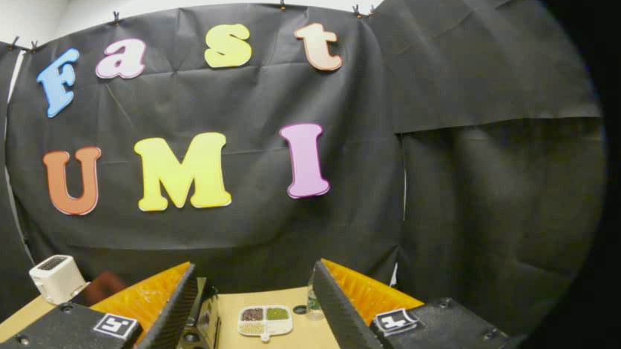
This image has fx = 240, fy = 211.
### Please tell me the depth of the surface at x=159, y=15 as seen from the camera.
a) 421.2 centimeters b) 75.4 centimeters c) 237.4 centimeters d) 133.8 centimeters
b)

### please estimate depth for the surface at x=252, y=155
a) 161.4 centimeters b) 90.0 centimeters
b)

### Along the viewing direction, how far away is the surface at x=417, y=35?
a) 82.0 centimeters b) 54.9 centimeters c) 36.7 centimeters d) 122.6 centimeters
a)

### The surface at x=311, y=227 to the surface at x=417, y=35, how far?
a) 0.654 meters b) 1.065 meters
b)

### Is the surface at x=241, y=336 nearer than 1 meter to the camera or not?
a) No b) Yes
b)

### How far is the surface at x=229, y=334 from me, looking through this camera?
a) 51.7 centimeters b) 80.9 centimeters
a)

